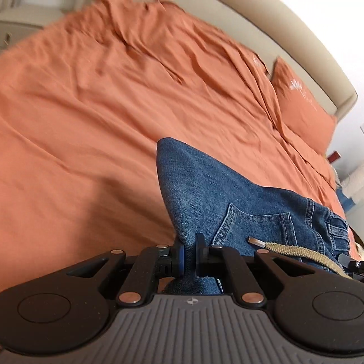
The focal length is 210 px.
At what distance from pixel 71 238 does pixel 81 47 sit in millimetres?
550

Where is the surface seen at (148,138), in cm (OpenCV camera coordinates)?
(-6.7, -8.7, 40.3)

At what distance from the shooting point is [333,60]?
36.34 inches

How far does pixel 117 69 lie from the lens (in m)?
0.48

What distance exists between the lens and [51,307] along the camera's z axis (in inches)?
1.86

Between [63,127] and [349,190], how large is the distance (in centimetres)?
222.2

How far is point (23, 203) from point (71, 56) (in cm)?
43.6

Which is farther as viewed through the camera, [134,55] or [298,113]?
[298,113]

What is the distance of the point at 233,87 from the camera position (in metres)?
0.75

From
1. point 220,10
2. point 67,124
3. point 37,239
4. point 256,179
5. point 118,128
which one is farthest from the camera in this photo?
point 220,10

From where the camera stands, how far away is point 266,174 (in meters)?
0.61

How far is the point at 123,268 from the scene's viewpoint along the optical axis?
0.09m

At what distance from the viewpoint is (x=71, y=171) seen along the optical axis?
0.29m

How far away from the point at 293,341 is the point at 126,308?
1.96 inches

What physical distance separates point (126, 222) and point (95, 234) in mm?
53

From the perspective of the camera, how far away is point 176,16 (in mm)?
629

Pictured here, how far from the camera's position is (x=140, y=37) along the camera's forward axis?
23.68 inches

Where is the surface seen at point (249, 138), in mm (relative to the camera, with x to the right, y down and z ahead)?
(229, -150, 673)

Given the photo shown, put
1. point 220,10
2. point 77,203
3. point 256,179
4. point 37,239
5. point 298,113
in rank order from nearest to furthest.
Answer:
point 37,239
point 77,203
point 256,179
point 220,10
point 298,113

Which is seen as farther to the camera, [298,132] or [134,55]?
[298,132]

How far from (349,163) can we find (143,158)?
7.900 feet

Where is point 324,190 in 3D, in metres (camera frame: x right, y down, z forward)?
(0.736, 0.037, 0.902)

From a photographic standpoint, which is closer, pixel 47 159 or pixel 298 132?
pixel 47 159
